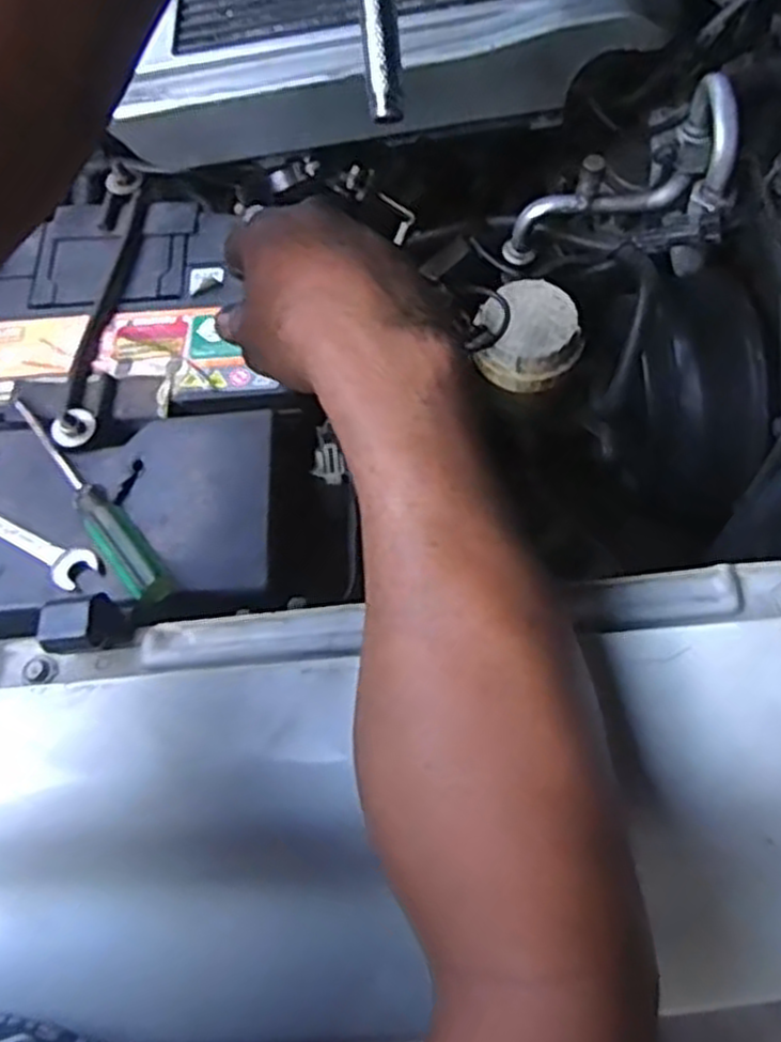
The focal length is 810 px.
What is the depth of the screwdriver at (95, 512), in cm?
46.3
